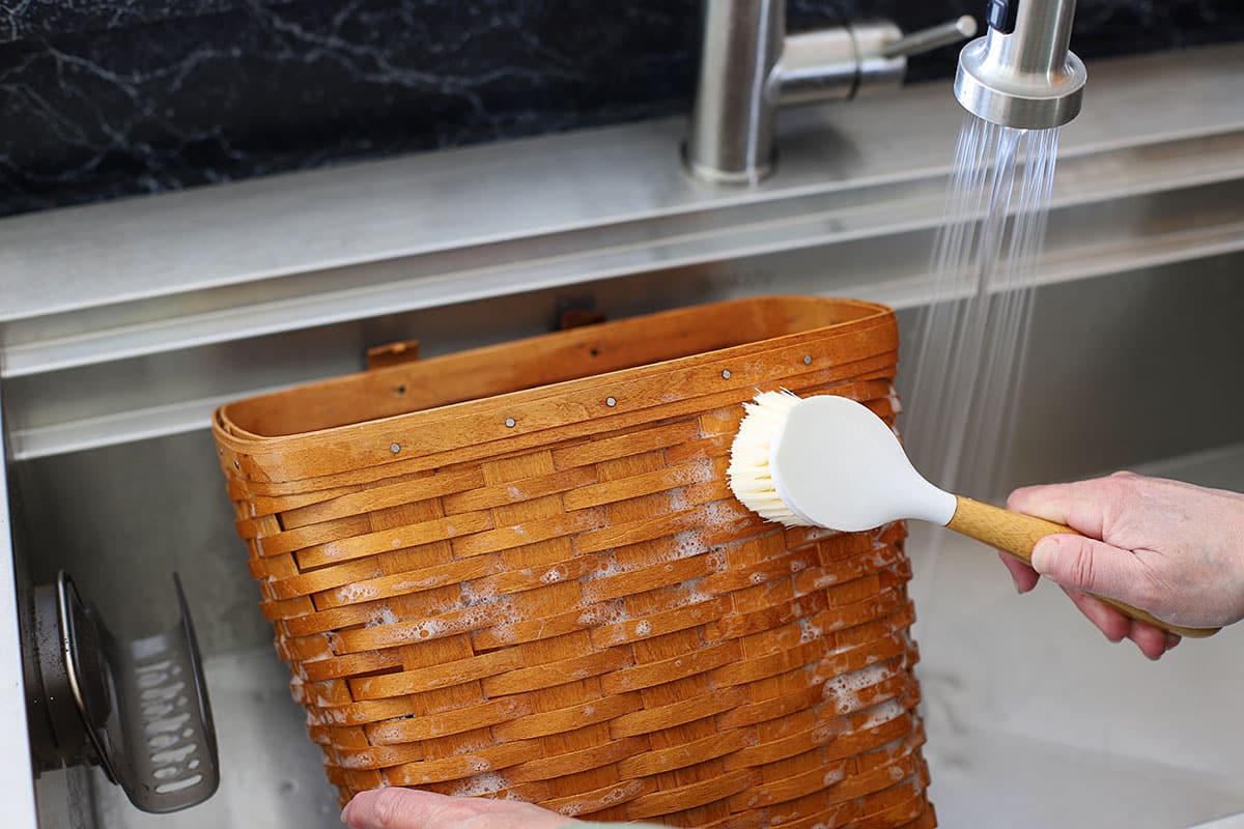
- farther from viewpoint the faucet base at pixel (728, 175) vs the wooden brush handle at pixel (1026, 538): the faucet base
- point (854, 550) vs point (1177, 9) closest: point (854, 550)
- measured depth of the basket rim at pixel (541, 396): 0.850 metres
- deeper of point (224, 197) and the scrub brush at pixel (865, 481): point (224, 197)
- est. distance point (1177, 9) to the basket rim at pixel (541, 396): 0.582 metres
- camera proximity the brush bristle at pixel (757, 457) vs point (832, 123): the brush bristle at pixel (757, 457)
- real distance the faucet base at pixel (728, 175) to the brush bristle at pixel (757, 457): 0.252 metres
